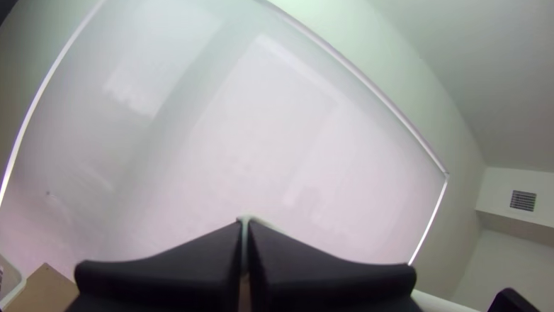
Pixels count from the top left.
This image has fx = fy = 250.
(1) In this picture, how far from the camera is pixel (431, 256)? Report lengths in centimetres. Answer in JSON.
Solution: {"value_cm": 94.7}
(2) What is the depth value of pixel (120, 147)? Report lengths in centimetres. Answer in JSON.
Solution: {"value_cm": 60.7}
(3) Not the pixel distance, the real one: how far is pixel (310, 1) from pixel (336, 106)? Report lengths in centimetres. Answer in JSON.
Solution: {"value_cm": 39.2}
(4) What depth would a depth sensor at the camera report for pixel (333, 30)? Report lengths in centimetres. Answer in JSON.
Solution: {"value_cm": 77.0}
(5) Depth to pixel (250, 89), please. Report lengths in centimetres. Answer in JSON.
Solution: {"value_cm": 70.4}
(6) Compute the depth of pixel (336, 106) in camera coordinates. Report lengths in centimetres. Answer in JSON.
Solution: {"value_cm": 78.3}
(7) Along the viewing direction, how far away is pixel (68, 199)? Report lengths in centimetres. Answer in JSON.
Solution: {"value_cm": 56.0}
